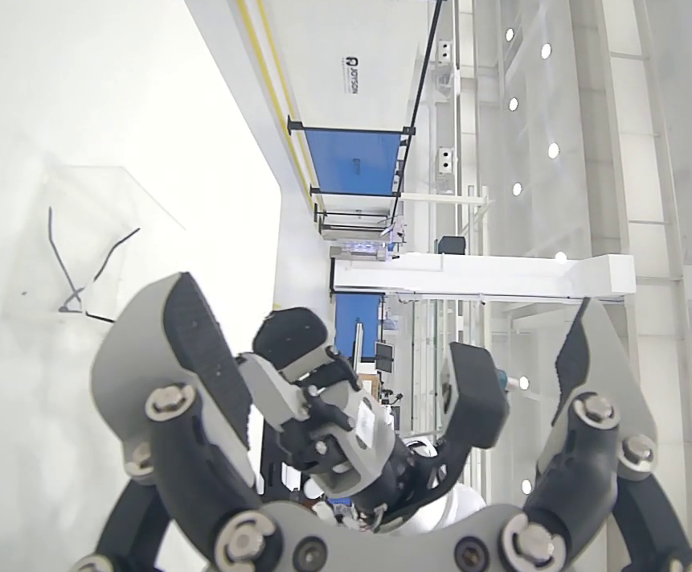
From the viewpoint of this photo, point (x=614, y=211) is 4.2 meters away.
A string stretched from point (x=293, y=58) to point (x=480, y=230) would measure 3.9 meters.
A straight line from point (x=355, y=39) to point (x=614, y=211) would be 3.6 meters long.
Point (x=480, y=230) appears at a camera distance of 5.7 meters.
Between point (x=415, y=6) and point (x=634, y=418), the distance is 2.6 meters.
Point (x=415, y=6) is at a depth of 2.1 meters.
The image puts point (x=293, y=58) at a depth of 2.6 meters.
